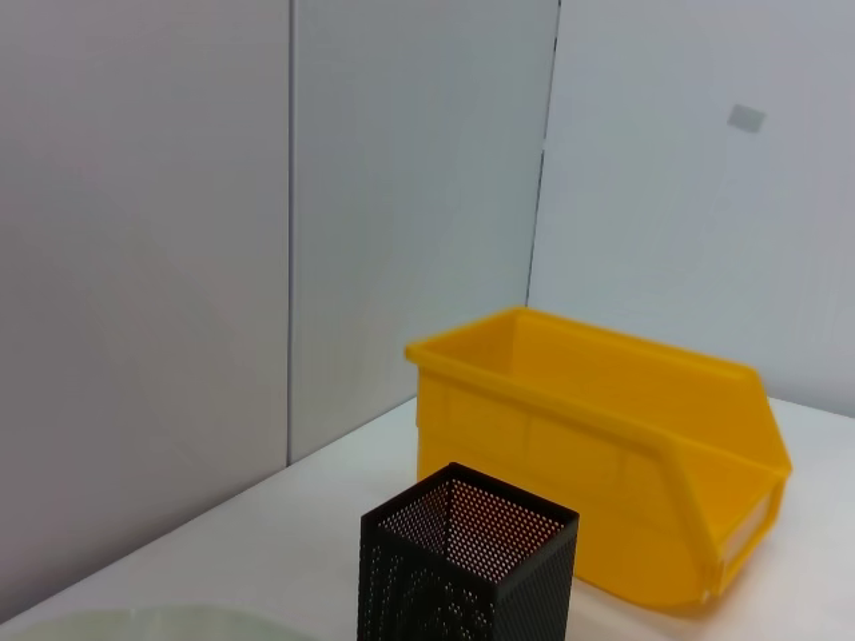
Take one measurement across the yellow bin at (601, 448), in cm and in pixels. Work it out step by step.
True size ≈ 23.9 cm
Edges: (417, 414), (779, 508)
Size in pixels = √((779 − 417)² + (508 − 414)²) = 374 px
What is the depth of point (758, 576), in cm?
52.2
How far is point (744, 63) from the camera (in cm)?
77.4
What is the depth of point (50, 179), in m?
0.410
